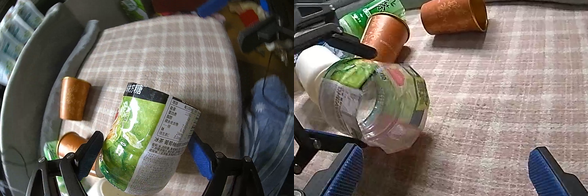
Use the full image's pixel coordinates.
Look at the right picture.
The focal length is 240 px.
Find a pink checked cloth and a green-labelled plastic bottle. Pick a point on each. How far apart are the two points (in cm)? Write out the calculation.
Pink checked cloth: at (539, 87), depth ≈ 24.6 cm
Green-labelled plastic bottle: at (380, 103), depth ≈ 17.9 cm
Offset across the image ≈ 15.3 cm
Depth offset = 24.6 - 17.9 = 6.7 cm
Total distance = sqrt(offset across the image^2 + depth offset^2) = sqrt(15.3^2 + 6.7^2) = 16.7 cm
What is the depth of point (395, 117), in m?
0.187
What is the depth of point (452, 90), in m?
0.280
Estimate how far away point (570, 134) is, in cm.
19.5
